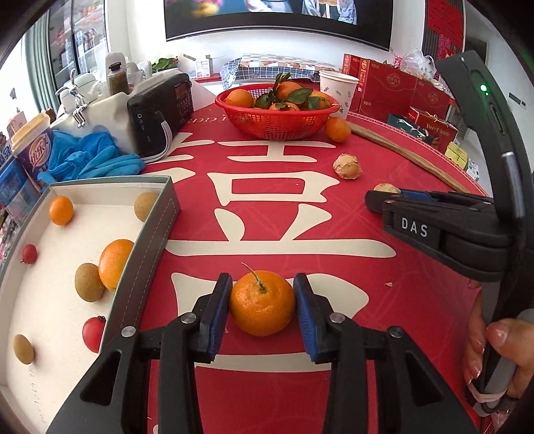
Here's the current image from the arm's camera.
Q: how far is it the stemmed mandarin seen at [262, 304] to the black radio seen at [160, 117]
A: 0.221 m
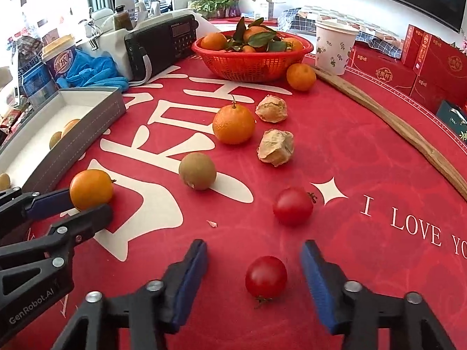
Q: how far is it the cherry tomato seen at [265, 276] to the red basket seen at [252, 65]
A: 0.226 m
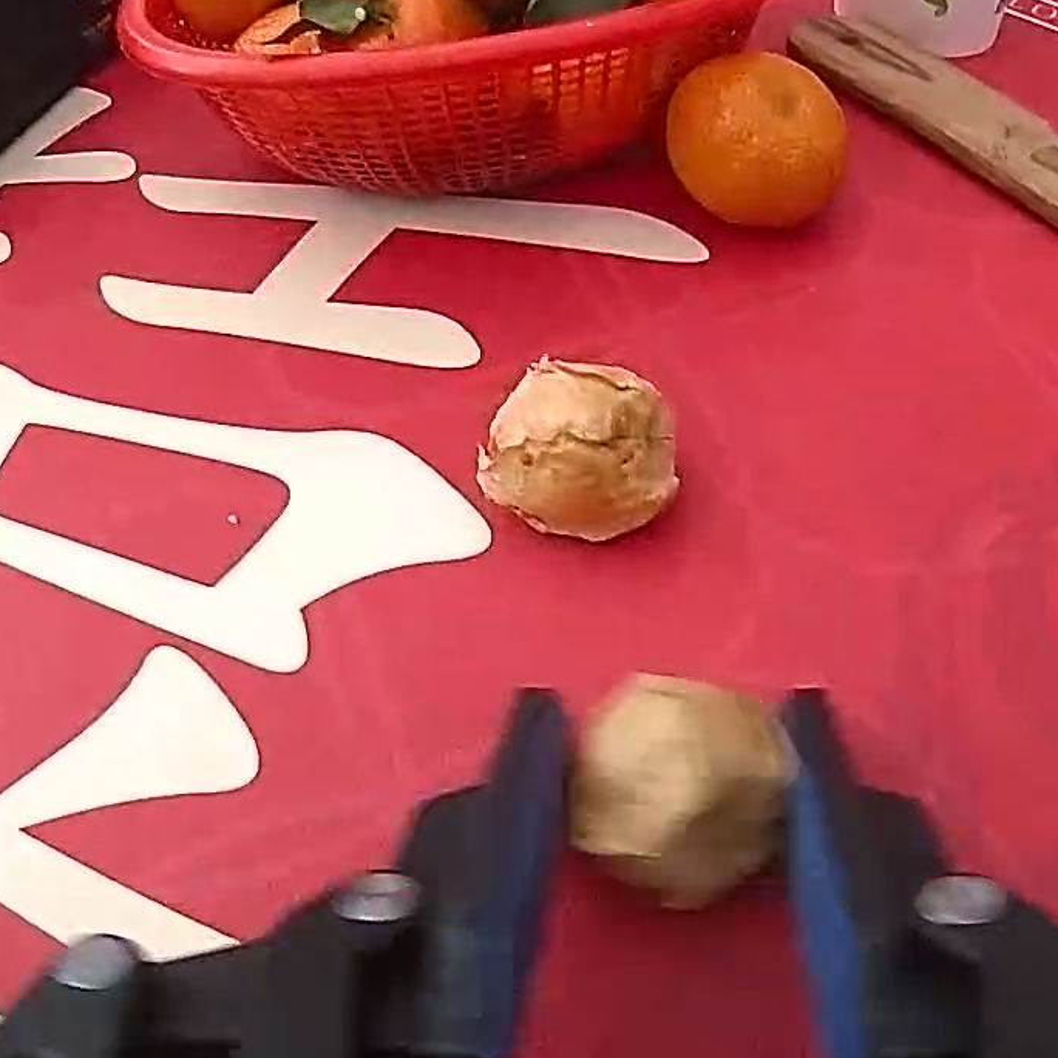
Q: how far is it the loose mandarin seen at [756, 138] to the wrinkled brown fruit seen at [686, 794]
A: 0.126 m
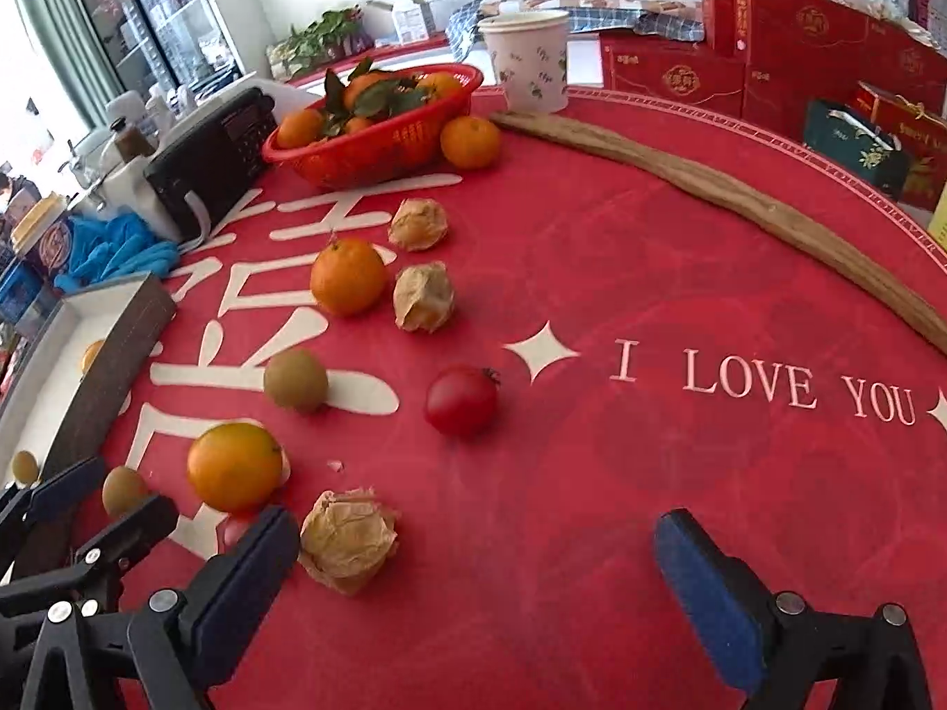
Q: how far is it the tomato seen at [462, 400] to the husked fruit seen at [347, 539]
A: 0.055 m
